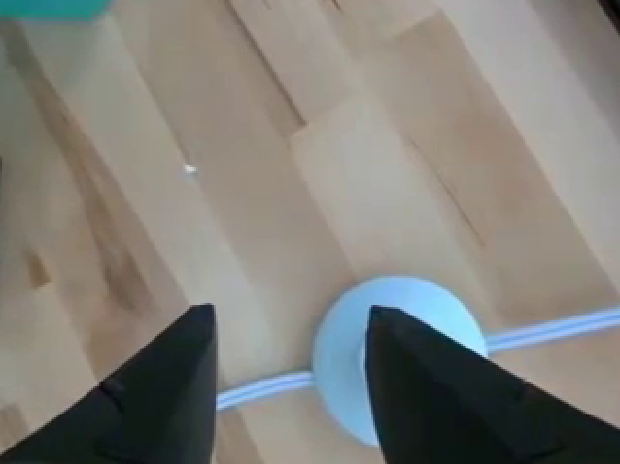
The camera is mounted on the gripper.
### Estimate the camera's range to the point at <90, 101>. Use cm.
~30.0 cm.

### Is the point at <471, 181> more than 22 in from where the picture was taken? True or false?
False.

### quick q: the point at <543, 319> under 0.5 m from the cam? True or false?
True.

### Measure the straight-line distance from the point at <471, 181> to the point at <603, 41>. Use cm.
~7.6 cm.

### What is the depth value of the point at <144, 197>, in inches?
~11.5 in.

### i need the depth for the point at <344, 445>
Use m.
~0.275 m.

